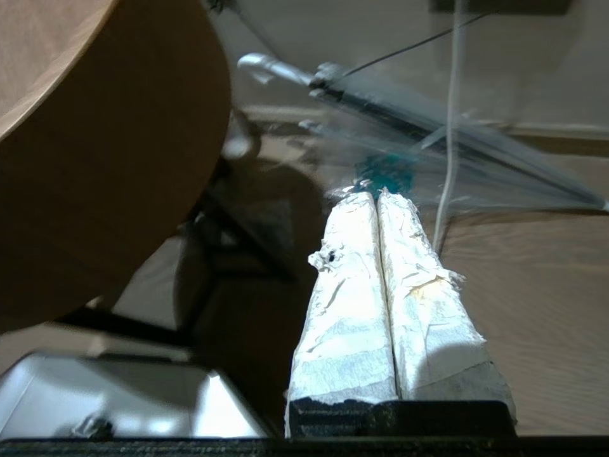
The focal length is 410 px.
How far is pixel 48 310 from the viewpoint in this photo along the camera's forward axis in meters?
0.33

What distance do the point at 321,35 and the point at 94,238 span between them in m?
0.48

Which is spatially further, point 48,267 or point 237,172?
point 237,172

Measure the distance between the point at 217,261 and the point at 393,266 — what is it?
0.76 meters

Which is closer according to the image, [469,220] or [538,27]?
[538,27]

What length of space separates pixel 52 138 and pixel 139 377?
364 mm

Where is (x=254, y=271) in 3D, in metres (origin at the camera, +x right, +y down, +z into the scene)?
(-0.097, 0.084, 0.804)

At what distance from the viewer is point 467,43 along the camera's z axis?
1.915ft

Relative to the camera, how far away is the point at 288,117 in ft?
2.83

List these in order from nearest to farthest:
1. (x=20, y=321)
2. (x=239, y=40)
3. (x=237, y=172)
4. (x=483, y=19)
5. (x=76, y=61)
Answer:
(x=76, y=61) < (x=20, y=321) < (x=483, y=19) < (x=239, y=40) < (x=237, y=172)

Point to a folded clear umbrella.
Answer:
(439, 133)

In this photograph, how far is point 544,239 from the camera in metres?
0.72

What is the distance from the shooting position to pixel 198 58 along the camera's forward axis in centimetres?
32.0

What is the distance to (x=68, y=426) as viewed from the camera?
499 millimetres

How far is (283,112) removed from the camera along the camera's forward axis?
0.85m

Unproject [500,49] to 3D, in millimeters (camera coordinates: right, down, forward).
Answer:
(291, -267, 581)

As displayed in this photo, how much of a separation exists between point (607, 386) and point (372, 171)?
0.54 metres

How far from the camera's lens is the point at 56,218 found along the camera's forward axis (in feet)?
0.85
